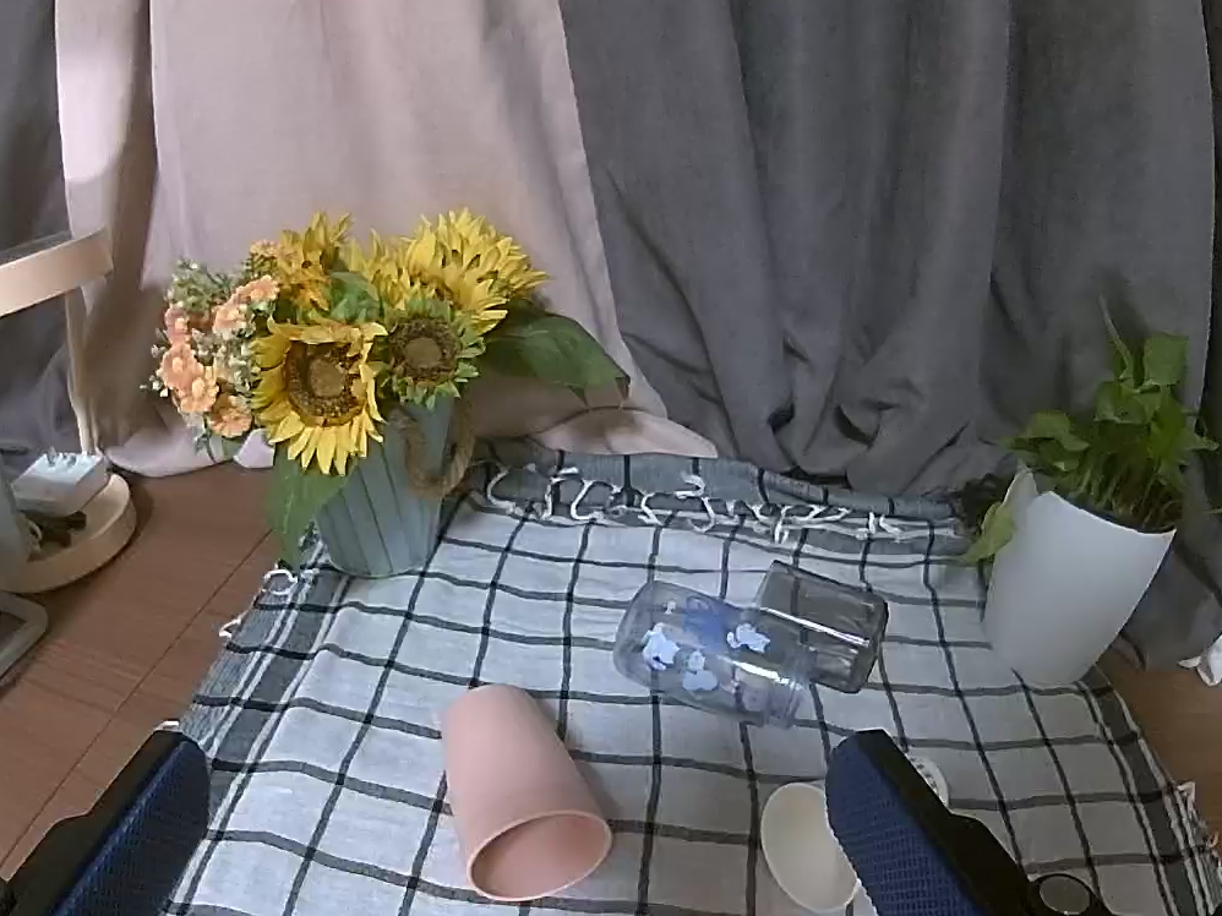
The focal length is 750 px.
Someone named the side of the white potted plant that the lamp is on and got it wrong. Which side did they name, left or right?
A: right
B: left
A
If the lamp were slid straight toward the pink cup, would it move left or right across the image?
A: left
B: right
B
After rotating the image a quarter turn to the left, would the white potted plant sit above or below the pink cup?
A: below
B: above
B
In 'the sunflower vase is ___ the camera than the pink cup', which phrase, farther from or closer to, would make the sentence right?
A: closer to
B: farther from
B
Suppose you trimmed away the right half of the picture. Would most of the sunflower vase remain?
A: no
B: yes
B
